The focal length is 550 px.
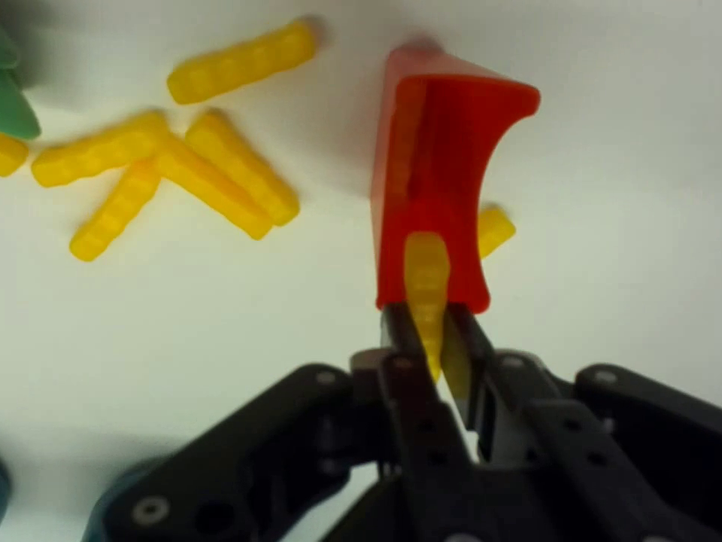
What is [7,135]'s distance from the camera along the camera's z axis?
179mm

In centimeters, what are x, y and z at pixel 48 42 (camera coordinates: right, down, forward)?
(-10.9, -8.0, 18.6)

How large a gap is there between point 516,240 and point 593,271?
0.043 meters

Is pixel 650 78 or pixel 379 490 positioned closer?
pixel 379 490

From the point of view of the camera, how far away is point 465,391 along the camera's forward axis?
145mm

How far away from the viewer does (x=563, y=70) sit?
0.210 meters

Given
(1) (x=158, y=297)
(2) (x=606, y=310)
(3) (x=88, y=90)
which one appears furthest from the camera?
(2) (x=606, y=310)

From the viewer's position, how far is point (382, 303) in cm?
17.6

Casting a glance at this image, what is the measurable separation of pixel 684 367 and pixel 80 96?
0.313 metres

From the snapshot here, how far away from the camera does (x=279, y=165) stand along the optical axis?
21.9 centimetres

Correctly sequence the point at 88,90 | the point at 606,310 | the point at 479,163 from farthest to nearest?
the point at 606,310
the point at 88,90
the point at 479,163

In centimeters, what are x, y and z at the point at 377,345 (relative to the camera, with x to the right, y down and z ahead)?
(0.8, 3.7, 27.6)

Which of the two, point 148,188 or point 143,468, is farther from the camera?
point 143,468

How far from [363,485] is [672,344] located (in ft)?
0.614

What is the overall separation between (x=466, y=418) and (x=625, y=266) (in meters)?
0.156

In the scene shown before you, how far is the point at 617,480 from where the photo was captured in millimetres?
86

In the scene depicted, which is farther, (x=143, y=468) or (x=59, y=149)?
(x=143, y=468)

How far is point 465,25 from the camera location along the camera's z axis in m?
0.198

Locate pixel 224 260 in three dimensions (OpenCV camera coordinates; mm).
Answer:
(-61, -4, 241)

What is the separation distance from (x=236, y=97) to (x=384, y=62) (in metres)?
0.056

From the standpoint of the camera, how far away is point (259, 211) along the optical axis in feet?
0.711

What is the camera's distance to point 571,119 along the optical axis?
0.221 m

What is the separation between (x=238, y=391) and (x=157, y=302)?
0.220 feet
